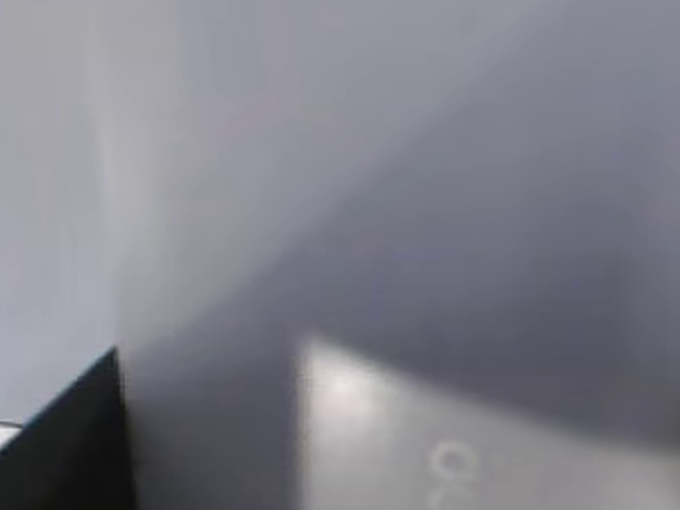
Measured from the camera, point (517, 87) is 88 mm away.
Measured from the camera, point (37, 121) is 233 mm away.
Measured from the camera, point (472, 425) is 100 mm away.
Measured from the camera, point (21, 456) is 97 mm away.
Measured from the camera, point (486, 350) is 97 mm away.
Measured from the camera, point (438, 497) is 103 mm away.
